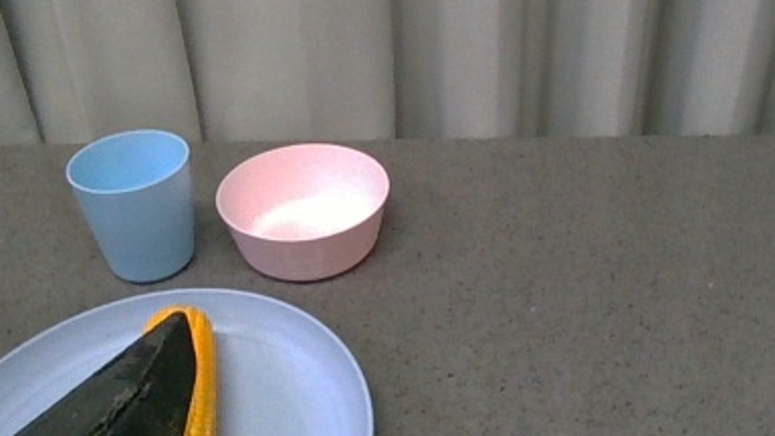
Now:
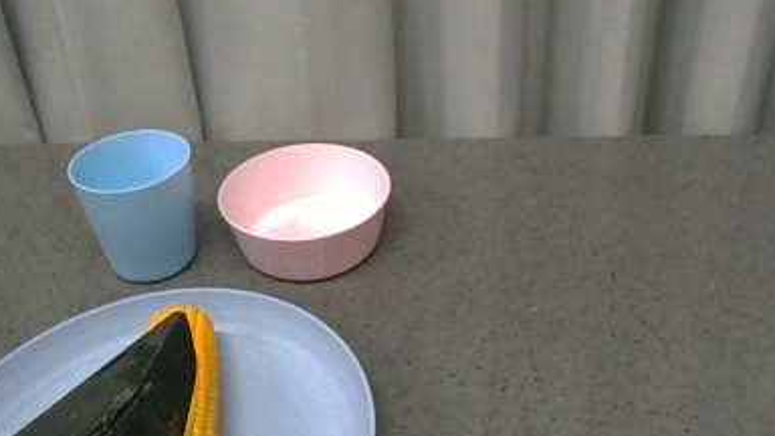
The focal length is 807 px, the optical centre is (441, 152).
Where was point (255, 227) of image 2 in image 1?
[253, 227]
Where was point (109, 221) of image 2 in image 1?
[108, 221]
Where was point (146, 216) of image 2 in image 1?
[144, 217]
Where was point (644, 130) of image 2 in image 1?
[643, 130]
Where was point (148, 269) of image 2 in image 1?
[146, 269]
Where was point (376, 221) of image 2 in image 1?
[374, 221]
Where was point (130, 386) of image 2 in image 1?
on the gripper
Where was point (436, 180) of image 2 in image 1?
[435, 181]
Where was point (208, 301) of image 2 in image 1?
[207, 302]
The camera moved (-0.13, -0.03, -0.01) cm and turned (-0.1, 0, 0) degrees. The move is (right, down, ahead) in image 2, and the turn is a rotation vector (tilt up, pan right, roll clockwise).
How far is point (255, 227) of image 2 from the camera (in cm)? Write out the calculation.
Same point in image 1: (253, 227)
Lens distortion: small
With the camera's turn undone = (253, 227) rotated by (0.1, 0, 0) degrees = (253, 226)
Disparity in x = 253 - 255 = -2 px, too small to triangulate
Depth by eye ~ 57.6 cm
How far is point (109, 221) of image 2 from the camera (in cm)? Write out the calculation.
Same point in image 1: (108, 221)
Lens distortion: small
With the camera's turn undone = (108, 221) rotated by (0.1, 0, 0) degrees = (108, 220)
Disparity in x = 108 - 109 = -1 px, too small to triangulate
Depth by eye ~ 50.4 cm
